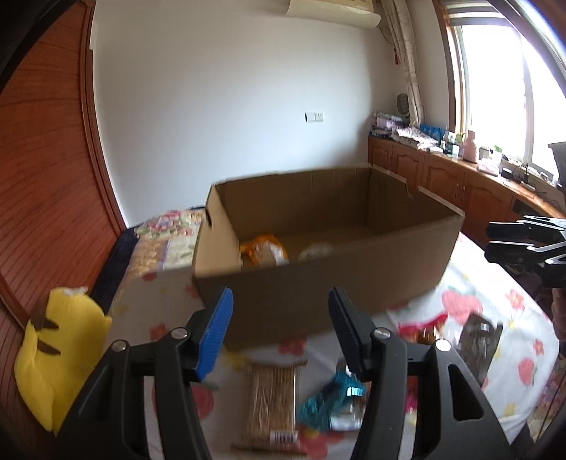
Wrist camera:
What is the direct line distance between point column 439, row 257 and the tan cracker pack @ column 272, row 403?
0.247 m
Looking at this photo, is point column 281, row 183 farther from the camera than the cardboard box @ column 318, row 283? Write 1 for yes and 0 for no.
1
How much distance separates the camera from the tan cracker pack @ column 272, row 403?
0.148 m
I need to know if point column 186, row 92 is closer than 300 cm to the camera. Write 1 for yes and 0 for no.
1
